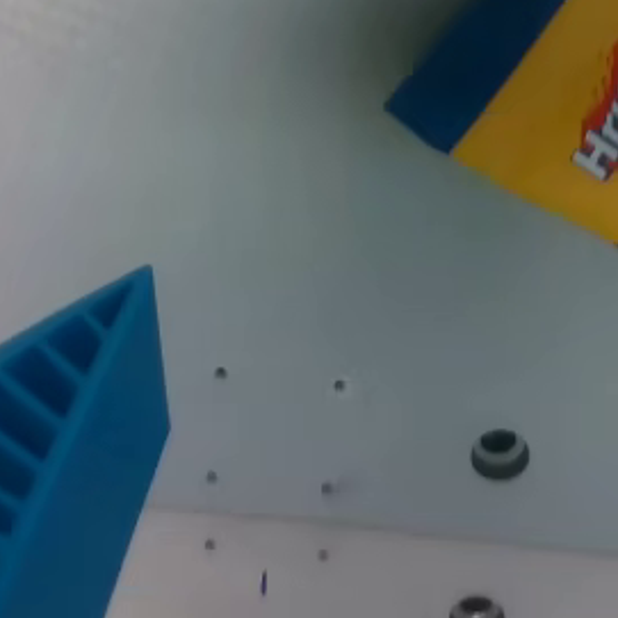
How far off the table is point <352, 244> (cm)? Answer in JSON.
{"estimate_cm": 0.0}
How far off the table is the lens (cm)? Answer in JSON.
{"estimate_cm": 36.8}
